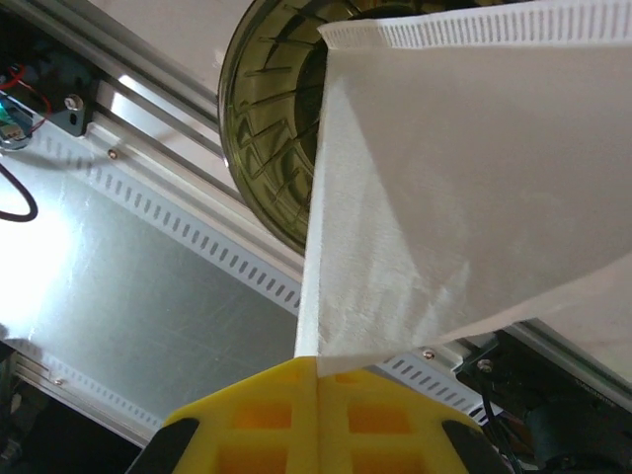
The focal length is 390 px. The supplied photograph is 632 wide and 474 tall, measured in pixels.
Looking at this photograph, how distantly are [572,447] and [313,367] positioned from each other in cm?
33.6

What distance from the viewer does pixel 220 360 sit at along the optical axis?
1.532ft

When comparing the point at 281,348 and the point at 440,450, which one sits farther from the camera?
the point at 281,348

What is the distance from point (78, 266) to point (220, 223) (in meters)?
0.21

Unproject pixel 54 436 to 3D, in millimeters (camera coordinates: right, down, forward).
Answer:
(-536, 413, 794)

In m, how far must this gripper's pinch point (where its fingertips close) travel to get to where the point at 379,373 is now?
0.34

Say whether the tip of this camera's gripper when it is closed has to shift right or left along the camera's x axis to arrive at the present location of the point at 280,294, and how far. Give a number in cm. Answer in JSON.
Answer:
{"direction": "left", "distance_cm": 3.4}

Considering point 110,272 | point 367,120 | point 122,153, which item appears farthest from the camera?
point 110,272

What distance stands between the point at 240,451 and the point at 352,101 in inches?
4.17

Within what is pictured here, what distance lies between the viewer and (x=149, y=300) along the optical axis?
44.6 cm

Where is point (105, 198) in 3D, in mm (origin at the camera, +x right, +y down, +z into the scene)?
(-208, -38, 384)

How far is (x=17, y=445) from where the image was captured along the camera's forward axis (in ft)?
2.76

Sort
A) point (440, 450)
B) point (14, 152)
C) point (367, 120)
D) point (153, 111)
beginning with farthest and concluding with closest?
point (14, 152), point (153, 111), point (367, 120), point (440, 450)

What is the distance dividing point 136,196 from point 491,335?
356 millimetres

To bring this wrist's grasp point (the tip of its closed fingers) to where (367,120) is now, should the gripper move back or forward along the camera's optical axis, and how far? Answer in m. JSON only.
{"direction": "forward", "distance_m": 0.031}

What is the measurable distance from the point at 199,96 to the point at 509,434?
437 millimetres

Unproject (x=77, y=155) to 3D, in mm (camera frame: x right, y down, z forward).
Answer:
(-225, -77, 365)

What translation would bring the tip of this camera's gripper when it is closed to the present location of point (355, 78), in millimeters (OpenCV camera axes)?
(12, -86, 33)

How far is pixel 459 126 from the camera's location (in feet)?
0.39

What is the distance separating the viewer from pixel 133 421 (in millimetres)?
607

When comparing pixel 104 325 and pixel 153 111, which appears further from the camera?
pixel 104 325

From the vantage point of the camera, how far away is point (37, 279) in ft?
1.58

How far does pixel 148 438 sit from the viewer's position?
62.3 centimetres

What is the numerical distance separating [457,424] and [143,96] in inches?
13.15

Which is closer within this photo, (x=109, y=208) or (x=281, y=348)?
(x=109, y=208)

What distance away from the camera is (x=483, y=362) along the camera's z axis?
36.2 centimetres

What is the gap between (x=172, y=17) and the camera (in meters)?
0.28
